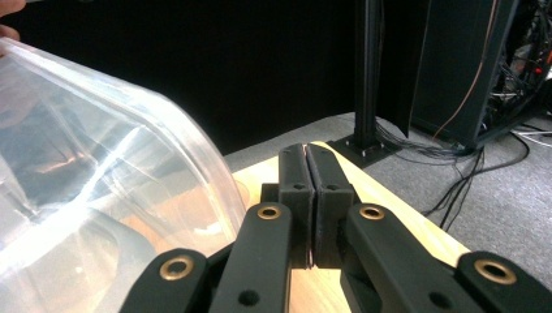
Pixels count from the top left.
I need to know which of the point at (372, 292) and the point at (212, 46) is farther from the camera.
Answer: The point at (212, 46)
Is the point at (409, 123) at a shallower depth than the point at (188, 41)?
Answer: No
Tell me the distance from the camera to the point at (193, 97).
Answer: 121.8cm
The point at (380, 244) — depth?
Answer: 6.2cm
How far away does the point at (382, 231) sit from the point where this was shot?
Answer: 6.7cm
